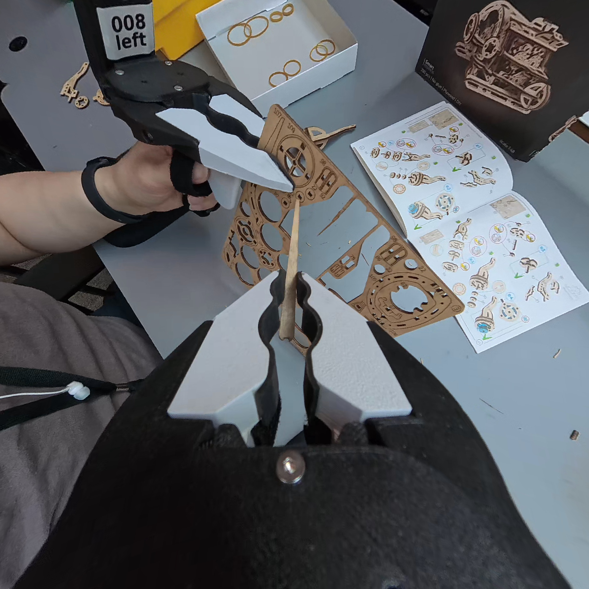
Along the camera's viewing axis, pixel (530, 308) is 28 centimeters out.
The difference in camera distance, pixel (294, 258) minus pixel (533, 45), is -8 centimeters.
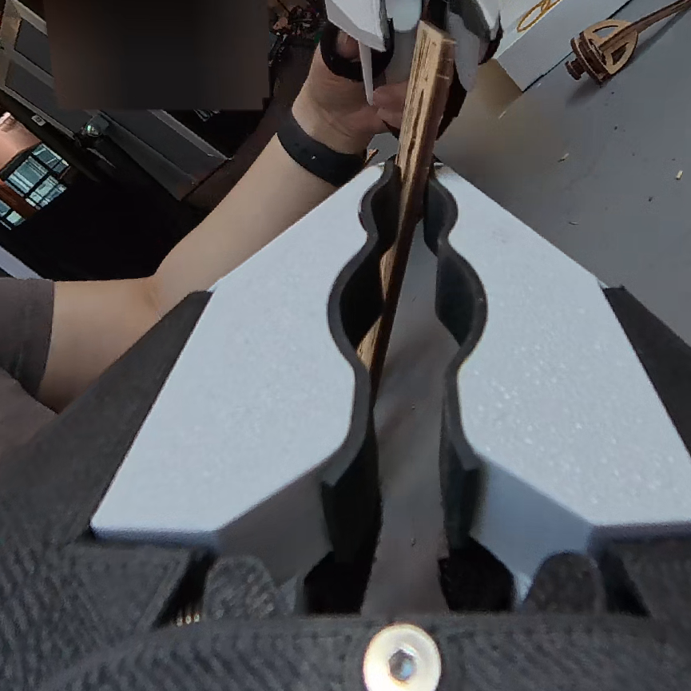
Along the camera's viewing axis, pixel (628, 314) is 9 centimeters out.
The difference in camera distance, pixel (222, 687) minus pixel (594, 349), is -3 centimeters.
